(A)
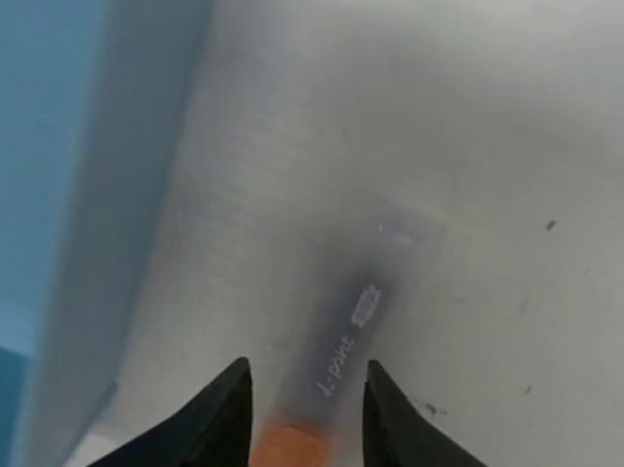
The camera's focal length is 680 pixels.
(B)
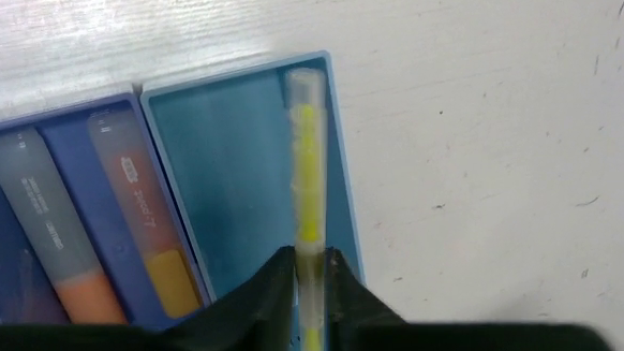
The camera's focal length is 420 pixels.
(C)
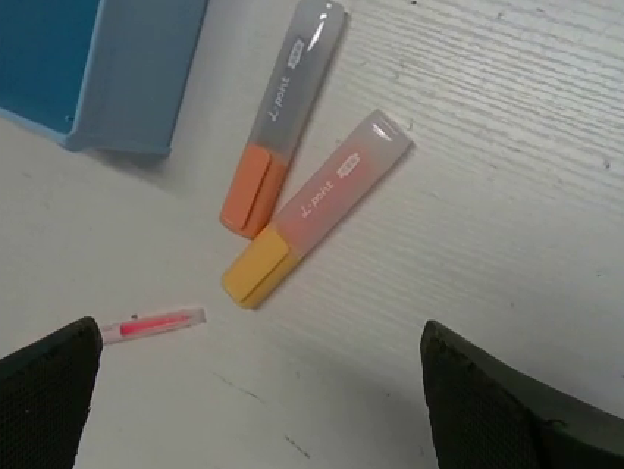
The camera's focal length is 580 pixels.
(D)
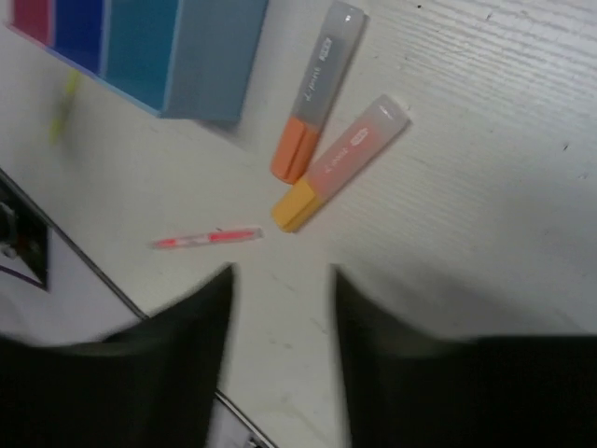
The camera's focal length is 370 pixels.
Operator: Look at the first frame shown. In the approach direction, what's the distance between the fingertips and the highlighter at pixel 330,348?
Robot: About 40 mm.
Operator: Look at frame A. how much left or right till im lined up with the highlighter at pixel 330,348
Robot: Should be 5 mm right.
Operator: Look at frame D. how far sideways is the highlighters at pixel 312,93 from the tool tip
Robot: I'd say 14 mm right.
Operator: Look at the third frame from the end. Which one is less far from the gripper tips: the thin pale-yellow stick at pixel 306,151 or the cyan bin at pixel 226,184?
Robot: The thin pale-yellow stick is nearer.
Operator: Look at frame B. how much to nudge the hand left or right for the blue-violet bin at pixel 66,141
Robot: 119 mm left, roughly.
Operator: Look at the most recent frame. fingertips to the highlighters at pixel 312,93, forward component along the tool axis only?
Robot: Looks like 133 mm.
